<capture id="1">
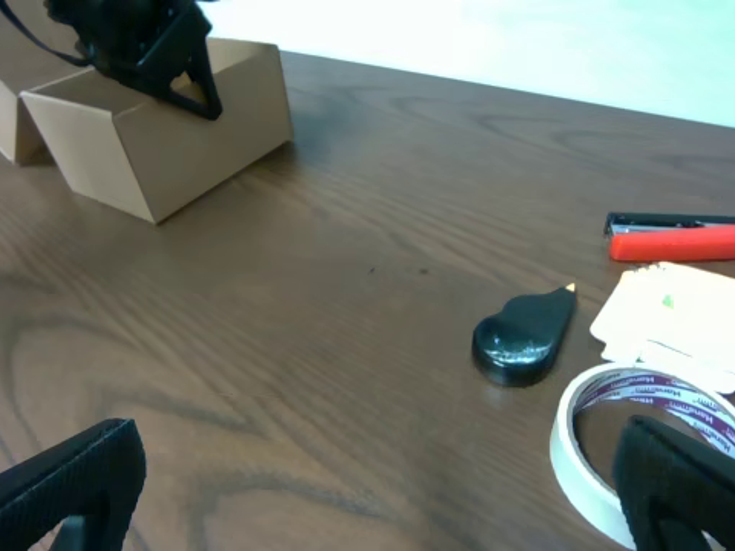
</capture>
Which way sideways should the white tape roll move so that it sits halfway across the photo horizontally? Left.
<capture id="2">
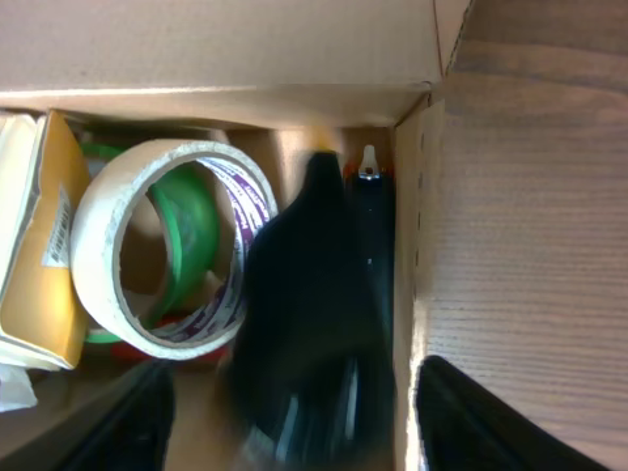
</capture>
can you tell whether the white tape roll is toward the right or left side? Left.
